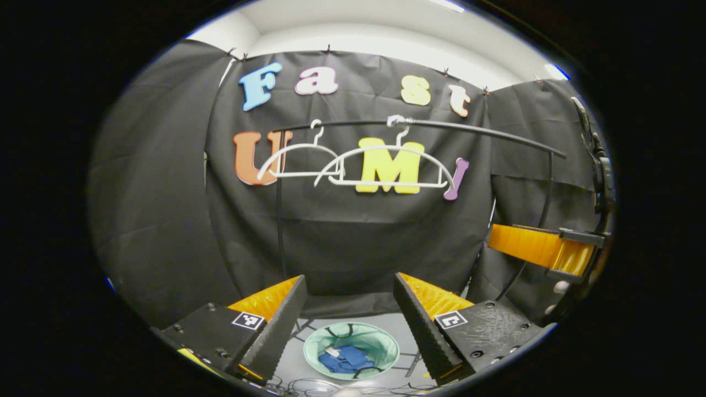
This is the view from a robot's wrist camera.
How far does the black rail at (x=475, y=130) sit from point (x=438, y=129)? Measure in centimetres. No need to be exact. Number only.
56
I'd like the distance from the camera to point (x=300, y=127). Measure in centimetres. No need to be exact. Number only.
48
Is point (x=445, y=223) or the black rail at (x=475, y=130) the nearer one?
black rail at (x=475, y=130)
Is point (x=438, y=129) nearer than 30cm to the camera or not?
No.
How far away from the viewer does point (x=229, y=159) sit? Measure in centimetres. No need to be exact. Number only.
68
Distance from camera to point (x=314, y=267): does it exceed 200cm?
No.
